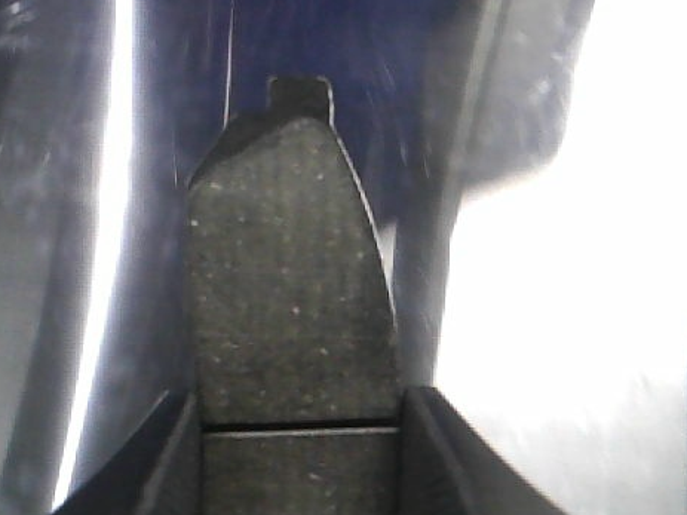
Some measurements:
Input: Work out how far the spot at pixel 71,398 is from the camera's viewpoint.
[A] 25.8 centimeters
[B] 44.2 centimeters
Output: A
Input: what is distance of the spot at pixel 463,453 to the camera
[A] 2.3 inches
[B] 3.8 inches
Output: B
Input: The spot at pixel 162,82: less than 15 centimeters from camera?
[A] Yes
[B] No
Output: B
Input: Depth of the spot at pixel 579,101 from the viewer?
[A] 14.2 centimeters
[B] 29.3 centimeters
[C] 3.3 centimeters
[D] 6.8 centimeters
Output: B
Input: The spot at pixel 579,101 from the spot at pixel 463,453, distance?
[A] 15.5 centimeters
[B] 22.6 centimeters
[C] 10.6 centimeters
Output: B
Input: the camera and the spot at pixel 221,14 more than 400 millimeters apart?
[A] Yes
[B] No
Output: B
